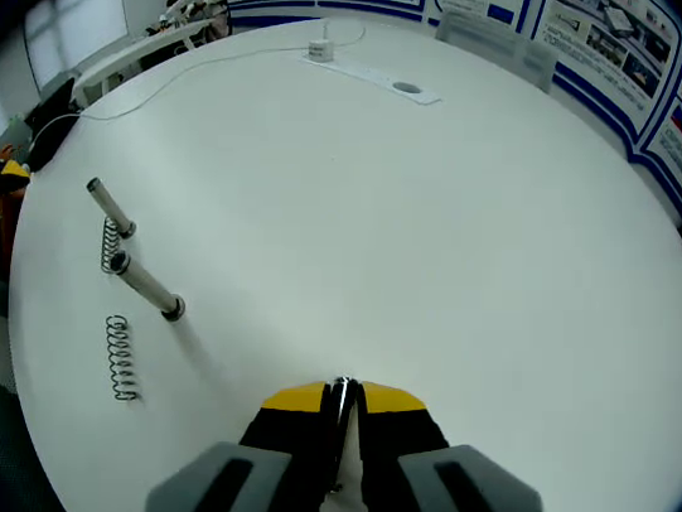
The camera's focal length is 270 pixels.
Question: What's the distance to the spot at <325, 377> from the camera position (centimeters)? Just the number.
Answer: 12.4

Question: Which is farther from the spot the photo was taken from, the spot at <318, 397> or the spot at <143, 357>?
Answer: spot at <143, 357>

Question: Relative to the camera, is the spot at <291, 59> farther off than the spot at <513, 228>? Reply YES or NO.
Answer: YES

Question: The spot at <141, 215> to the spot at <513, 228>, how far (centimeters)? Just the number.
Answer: 30.7

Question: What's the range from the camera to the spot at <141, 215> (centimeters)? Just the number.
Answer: 17.4

